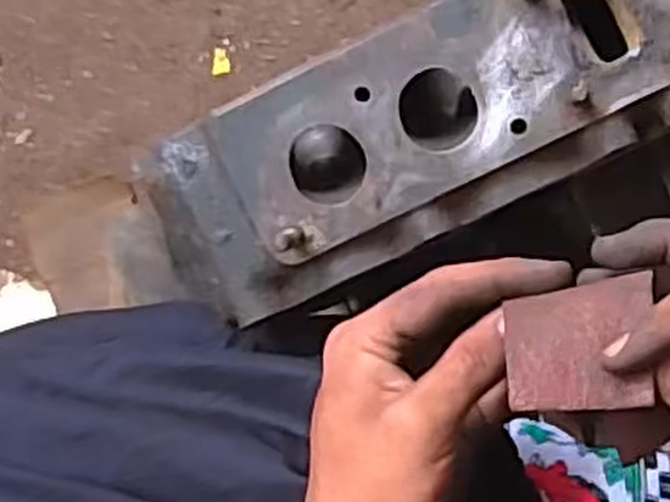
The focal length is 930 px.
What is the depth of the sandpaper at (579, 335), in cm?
33.9
